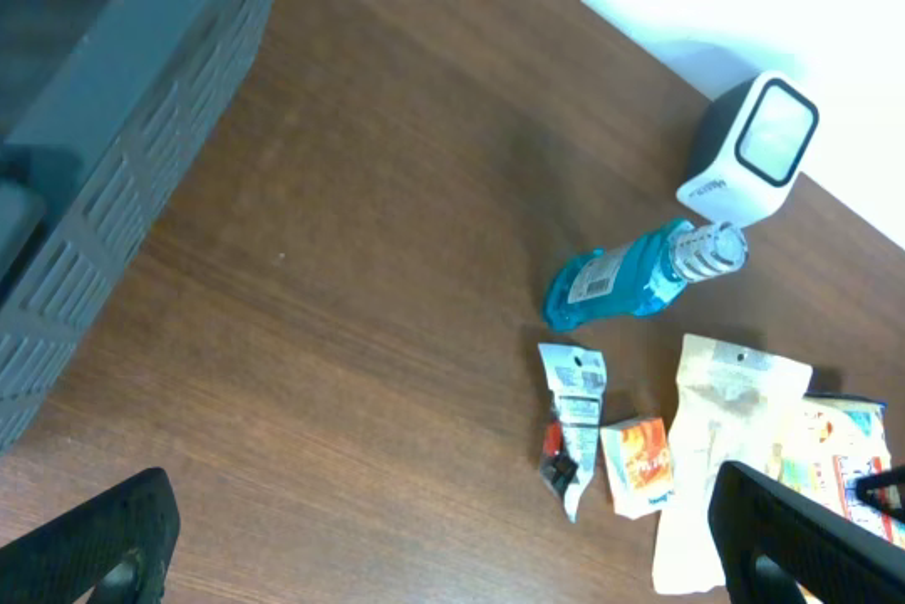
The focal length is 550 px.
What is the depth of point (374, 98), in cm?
44.1
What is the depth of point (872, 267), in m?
0.655
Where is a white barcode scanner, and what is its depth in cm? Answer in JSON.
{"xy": [760, 119], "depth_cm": 49.7}
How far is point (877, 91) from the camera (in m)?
0.517
